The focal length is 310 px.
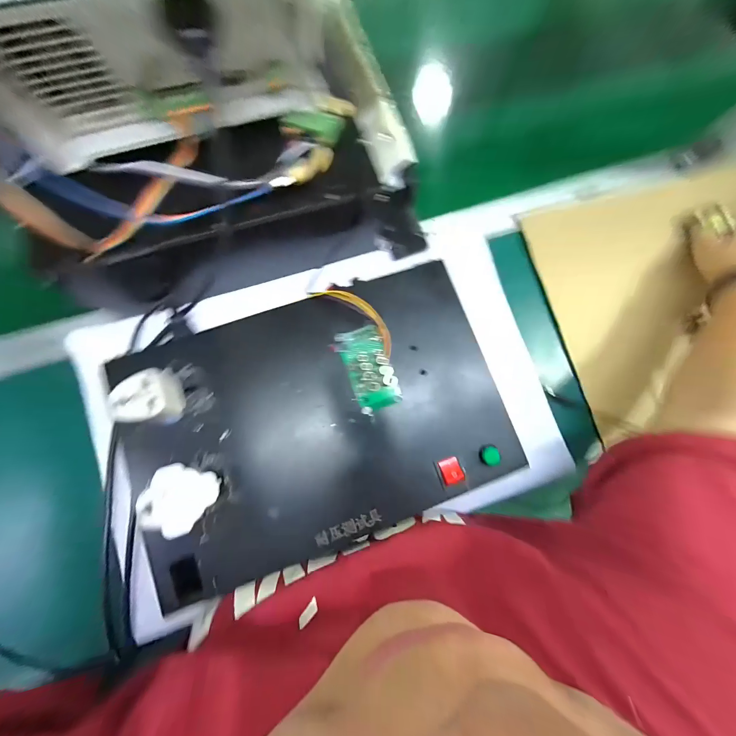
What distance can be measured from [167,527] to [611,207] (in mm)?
685

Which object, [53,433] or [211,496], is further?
[53,433]

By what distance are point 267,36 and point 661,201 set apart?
1.648 ft

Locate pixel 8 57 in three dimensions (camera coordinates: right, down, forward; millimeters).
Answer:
(-213, -184, 183)

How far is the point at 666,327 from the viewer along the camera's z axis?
36.9 cm

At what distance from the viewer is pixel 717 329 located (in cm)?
31.4

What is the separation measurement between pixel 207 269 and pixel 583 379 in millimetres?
514

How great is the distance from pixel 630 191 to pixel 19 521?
33.19 inches

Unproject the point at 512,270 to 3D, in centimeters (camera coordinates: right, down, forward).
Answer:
(19.3, -13.1, 41.3)

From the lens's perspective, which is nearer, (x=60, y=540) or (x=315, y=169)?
(x=315, y=169)

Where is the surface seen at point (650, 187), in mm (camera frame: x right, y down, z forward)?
(391, -250, 428)

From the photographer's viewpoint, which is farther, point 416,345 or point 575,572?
point 416,345

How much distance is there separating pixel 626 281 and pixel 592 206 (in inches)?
6.45

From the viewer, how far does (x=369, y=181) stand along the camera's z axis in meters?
0.272

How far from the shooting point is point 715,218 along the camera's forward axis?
1.293 feet

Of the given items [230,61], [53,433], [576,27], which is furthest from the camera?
[576,27]

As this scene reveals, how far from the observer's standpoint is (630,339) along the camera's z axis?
0.406 m

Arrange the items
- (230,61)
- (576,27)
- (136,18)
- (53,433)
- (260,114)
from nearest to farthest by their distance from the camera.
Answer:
(136,18)
(230,61)
(260,114)
(53,433)
(576,27)

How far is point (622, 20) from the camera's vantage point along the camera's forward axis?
70.9cm

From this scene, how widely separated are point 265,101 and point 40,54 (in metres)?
0.136

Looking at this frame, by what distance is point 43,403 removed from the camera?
0.320 m

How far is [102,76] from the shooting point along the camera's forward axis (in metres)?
0.211

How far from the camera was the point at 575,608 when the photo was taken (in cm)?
17.8
